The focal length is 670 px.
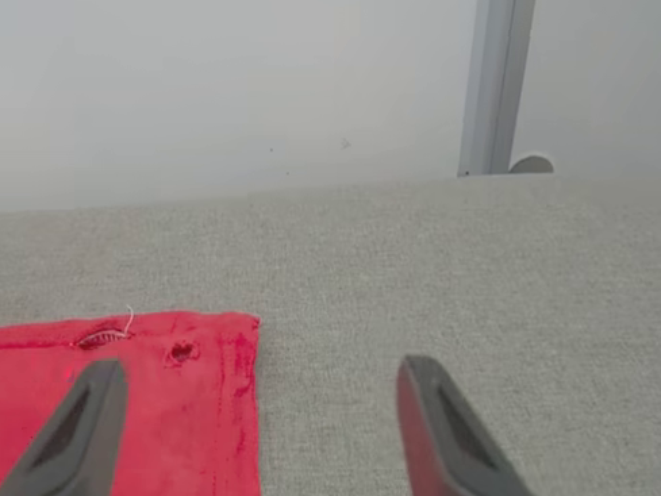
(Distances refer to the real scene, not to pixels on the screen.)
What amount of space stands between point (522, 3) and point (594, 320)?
0.328m

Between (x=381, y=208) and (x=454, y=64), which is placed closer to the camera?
(x=381, y=208)

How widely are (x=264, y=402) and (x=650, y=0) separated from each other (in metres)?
0.486

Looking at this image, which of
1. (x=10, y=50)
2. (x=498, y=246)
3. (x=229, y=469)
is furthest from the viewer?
(x=10, y=50)

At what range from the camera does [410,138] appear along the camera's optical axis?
61.0 cm

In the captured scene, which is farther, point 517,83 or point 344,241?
point 517,83

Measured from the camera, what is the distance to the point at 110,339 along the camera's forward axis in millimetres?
288

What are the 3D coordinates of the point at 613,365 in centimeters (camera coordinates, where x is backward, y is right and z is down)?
(-29.5, 11.7, 5.0)

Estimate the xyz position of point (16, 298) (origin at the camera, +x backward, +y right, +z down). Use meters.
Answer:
(-0.325, -0.160, 0.026)

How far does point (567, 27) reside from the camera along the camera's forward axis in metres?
0.572

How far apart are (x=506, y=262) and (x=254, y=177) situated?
0.309m

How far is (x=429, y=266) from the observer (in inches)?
13.76

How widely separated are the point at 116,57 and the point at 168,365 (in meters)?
0.341

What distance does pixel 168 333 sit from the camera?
29.2 centimetres

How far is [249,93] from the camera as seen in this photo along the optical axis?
563 millimetres

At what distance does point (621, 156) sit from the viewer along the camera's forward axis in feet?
2.138

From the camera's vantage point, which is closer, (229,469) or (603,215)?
(229,469)

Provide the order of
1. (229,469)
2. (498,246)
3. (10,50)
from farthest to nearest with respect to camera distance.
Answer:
(10,50)
(498,246)
(229,469)

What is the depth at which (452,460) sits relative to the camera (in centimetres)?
8.7

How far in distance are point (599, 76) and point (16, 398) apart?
534 mm

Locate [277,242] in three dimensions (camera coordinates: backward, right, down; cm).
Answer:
(-36.6, -2.9, -0.3)

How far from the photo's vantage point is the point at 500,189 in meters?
0.419

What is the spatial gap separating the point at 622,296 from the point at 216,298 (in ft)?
0.633
